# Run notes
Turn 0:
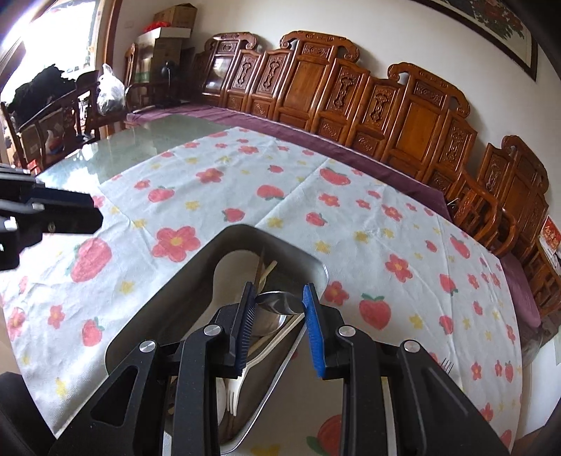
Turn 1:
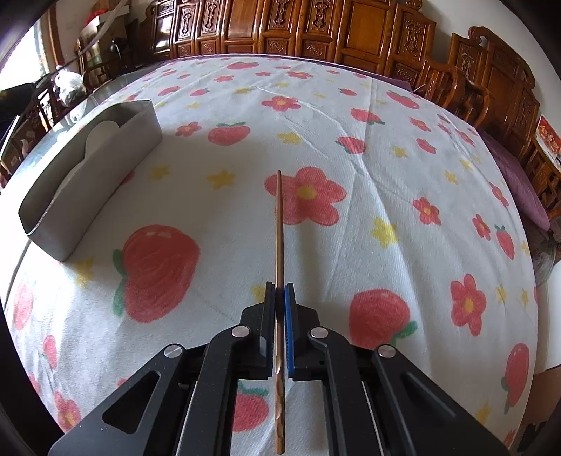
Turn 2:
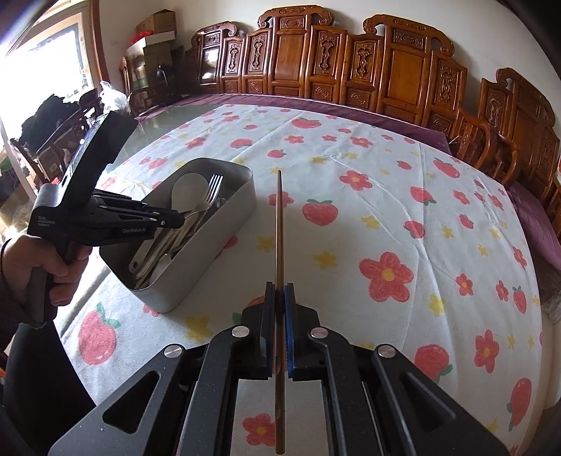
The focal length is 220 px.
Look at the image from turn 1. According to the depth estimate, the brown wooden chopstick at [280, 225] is 0.155 metres from the camera.
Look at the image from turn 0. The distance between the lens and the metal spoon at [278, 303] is 0.121 metres.
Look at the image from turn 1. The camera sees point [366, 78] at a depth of 0.392 metres.
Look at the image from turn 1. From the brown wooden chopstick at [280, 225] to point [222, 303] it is 0.068 metres.
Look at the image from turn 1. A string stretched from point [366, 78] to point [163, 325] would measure 0.600 metres.
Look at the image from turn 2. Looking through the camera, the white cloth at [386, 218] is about 0.281 metres away.
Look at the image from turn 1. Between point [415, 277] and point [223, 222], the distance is 0.155 metres.
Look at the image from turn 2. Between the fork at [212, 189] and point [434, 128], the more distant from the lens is point [434, 128].
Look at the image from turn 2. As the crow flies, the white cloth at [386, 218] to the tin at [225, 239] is 0.221 metres.
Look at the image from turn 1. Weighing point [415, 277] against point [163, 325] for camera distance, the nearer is point [163, 325].
